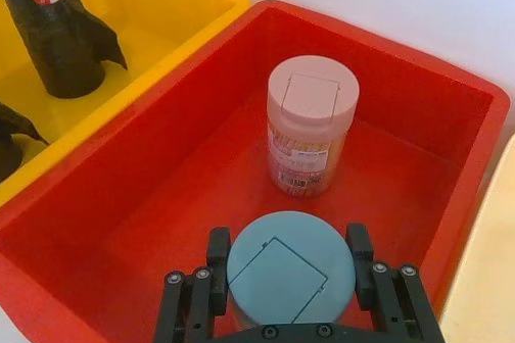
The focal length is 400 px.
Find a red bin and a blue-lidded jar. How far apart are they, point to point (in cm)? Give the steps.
Red bin: at (98, 203), depth ≈ 22.1 cm
Blue-lidded jar: at (281, 287), depth ≈ 14.1 cm
Offset in the image plane ≈ 10.1 cm
Depth offset = 22.1 - 14.1 = 8.0 cm
Straight-line distance = √(offset in the image plane² + depth offset²) = √(10.1² + 8.0²) = 12.9 cm
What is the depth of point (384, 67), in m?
0.265
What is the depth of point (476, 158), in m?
0.205
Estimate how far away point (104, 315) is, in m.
0.218
